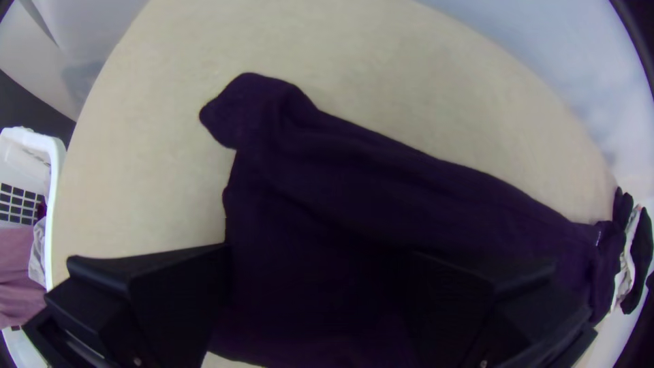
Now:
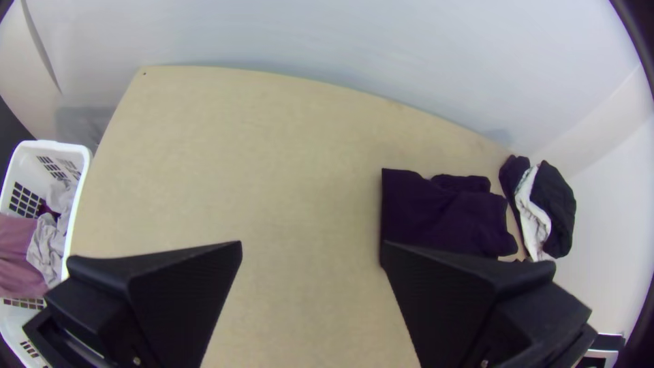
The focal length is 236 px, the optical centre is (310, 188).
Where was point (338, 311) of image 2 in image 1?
out of view
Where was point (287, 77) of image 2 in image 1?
[463, 26]
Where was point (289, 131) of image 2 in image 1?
[500, 141]
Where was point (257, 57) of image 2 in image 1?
out of view
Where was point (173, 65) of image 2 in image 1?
out of view
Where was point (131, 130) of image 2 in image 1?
[129, 101]
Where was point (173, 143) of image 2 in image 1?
hidden
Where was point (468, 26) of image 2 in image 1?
out of view
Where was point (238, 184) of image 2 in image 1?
hidden
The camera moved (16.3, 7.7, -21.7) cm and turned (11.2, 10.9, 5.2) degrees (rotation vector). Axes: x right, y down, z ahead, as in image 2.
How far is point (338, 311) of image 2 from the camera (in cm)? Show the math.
Same point in image 1: out of view, so can't triangulate
Depth by eye ≈ 30.7 cm
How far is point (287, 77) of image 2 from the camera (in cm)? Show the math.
Same point in image 1: (463, 26)
Lens distortion: too large to triangulate
Depth by eye ≈ 44.8 cm
